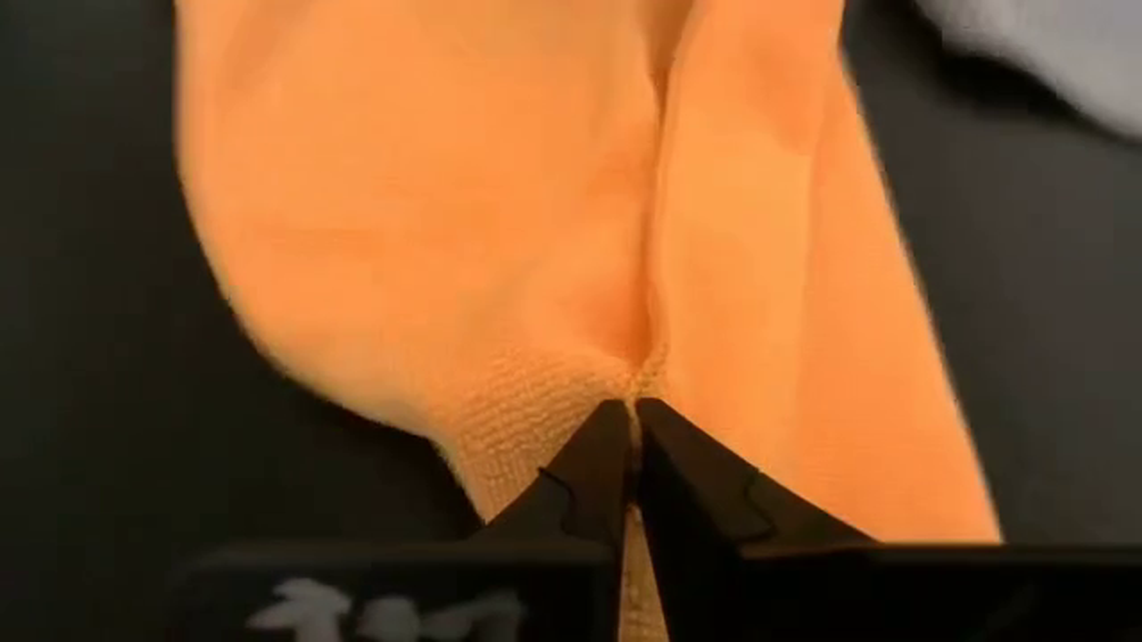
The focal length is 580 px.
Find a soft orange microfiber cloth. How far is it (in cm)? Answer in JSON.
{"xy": [541, 211], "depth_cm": 15.6}
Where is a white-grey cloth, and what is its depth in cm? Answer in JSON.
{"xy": [1067, 38], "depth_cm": 25.9}
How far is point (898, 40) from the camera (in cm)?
25.3
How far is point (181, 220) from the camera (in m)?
0.16
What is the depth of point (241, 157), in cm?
15.2
